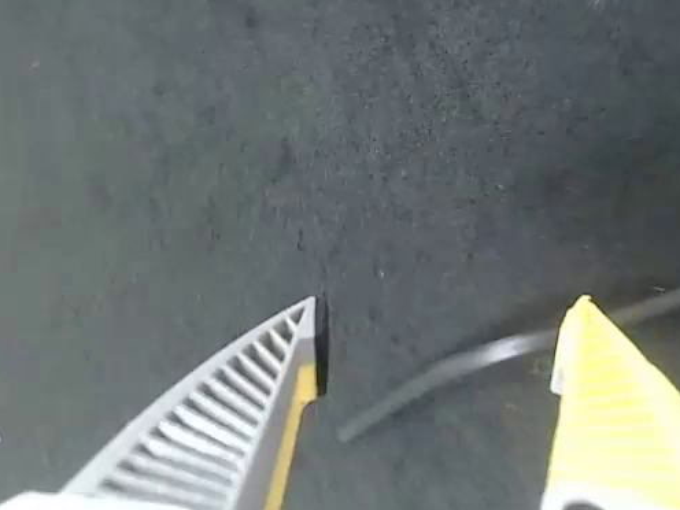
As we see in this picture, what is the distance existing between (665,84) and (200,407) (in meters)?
0.131

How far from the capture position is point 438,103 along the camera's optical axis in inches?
7.13

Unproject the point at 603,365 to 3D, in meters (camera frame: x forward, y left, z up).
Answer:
(0.092, -0.039, -0.016)

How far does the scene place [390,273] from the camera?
0.627ft

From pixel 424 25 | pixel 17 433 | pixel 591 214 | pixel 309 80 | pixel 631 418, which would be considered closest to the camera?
pixel 631 418

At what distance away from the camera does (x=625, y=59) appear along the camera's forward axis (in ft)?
0.506

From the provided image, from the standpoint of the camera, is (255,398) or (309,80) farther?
(309,80)

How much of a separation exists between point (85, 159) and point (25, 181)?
4.3 cm

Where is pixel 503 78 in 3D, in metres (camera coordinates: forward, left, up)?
(0.171, -0.046, 0.049)

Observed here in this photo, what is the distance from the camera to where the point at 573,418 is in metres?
0.082

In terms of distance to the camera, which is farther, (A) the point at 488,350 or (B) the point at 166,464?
(A) the point at 488,350

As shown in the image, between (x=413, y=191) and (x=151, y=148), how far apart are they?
0.378 ft

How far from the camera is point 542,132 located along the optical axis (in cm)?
16.5

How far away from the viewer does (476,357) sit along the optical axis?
0.583 feet

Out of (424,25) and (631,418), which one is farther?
(424,25)

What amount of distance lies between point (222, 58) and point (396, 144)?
80 millimetres

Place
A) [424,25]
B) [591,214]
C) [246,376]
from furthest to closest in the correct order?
[424,25], [591,214], [246,376]

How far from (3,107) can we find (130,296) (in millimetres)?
125

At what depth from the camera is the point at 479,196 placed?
175 millimetres

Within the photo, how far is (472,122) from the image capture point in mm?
176

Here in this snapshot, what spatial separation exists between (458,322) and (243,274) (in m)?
0.081

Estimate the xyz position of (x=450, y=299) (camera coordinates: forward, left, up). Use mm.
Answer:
(181, -32, -13)

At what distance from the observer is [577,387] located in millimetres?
88
